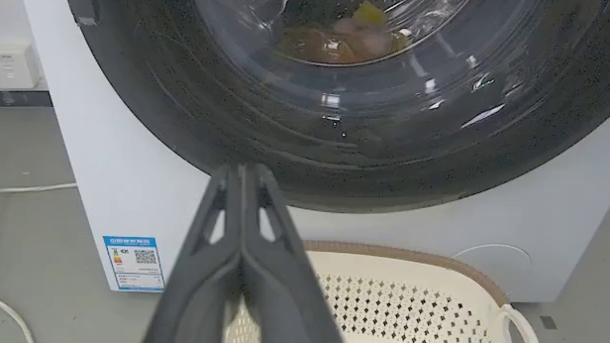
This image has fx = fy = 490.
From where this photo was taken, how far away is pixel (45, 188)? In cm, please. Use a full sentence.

From where the picture was taken, pixel (45, 188) is about 87.6 centimetres away.

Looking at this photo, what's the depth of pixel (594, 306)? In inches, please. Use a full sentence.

In this image, the depth of pixel (594, 306) is roughly 28.7 inches.

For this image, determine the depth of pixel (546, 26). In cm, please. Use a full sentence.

From the lens, pixel (546, 26) is about 41.1 centimetres away.

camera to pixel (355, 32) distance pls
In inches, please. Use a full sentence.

From where the picture was taken, pixel (355, 32) is about 18.8 inches away.

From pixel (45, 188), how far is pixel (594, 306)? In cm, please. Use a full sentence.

Taking depth into account, pixel (45, 188) and pixel (594, 306) are 92.6 centimetres apart.

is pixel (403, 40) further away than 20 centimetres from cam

Yes

